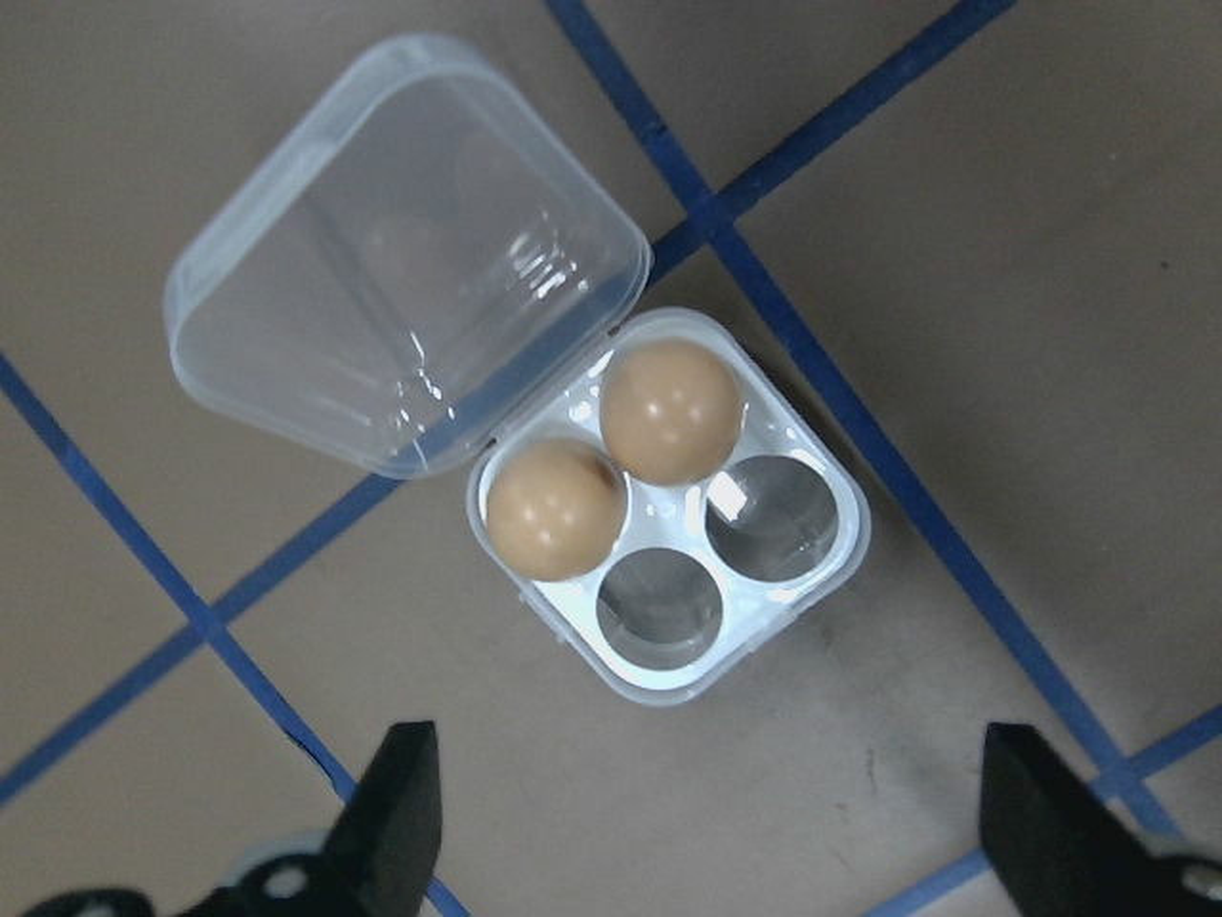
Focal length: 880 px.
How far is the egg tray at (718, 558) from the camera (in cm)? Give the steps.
True size ≈ 10.2 cm
Edge pixels: (557, 382), (771, 637)
Apparent size = √((771 − 557)² + (637 − 382)²) = 333 px
Depth = focal length × true size / apparent size = 880 × 10.2 / 333 = 27.0 cm
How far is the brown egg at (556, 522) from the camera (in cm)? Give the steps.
True size ≈ 4.1 cm
Edge pixels: (556, 440), (556, 579)
Apparent size = 579 − 440 = 139 px
Depth = focal length × true size / apparent size = 880 × 4.1 / 139 = 26.0 cm
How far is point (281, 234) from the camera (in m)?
0.296
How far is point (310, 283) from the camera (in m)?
0.299
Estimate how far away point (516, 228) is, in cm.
28.8
